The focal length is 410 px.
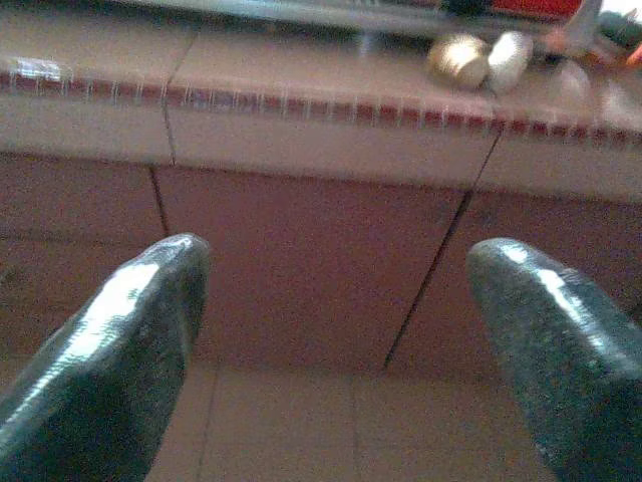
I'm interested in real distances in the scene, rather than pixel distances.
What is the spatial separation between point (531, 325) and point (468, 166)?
312mm

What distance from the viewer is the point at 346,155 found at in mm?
355

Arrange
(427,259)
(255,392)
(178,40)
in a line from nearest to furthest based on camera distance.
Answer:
(178,40), (427,259), (255,392)

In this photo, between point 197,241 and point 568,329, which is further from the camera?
point 197,241

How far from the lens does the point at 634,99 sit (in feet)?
1.259

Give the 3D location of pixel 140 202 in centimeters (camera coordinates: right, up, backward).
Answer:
(-22.1, 4.1, -49.5)

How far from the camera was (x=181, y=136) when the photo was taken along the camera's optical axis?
346 mm

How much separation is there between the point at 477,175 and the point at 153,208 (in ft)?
1.237

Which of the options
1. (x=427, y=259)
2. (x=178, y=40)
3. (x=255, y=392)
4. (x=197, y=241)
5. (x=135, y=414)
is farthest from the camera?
(x=255, y=392)

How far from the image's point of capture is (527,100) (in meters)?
0.357

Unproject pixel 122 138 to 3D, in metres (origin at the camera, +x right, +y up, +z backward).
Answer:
(-0.172, 0.085, -0.350)

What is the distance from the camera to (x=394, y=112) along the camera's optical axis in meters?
0.331

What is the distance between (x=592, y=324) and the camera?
0.063 meters

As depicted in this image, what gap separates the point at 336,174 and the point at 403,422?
669mm

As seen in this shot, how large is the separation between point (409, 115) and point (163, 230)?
0.362 m

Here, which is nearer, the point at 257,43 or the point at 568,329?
the point at 568,329

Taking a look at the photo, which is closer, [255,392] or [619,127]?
[619,127]

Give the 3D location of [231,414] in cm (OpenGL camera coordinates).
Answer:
(-18.2, -36.4, -82.1)

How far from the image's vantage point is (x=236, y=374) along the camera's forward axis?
876 millimetres

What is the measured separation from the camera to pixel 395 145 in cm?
34.5

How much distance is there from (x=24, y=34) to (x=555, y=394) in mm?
480

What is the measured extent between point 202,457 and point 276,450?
14.1 centimetres

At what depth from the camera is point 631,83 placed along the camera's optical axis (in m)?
0.413
